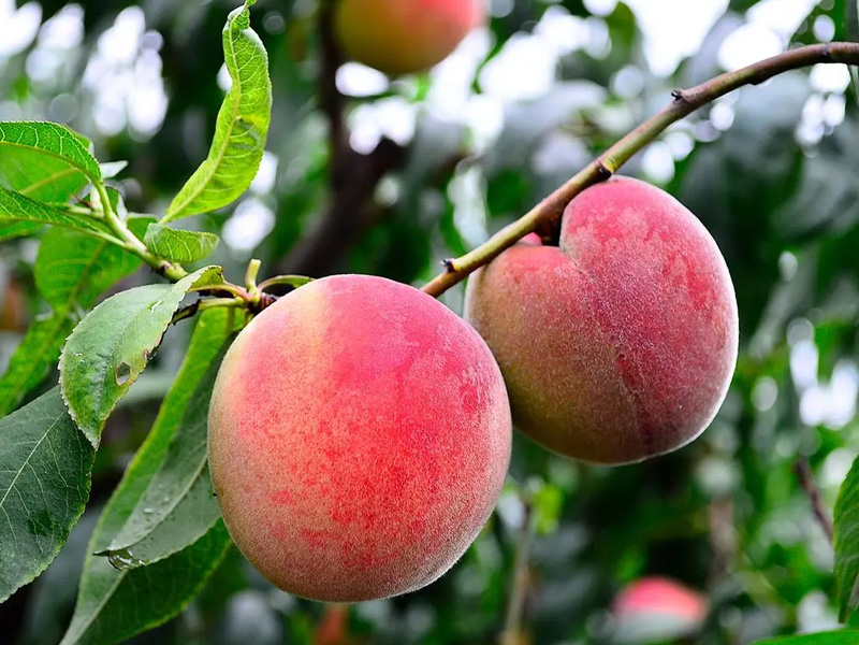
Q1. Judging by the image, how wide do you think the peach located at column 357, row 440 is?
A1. 2.8 inches.

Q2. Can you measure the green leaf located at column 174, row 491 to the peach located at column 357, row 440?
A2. 2.7 inches.

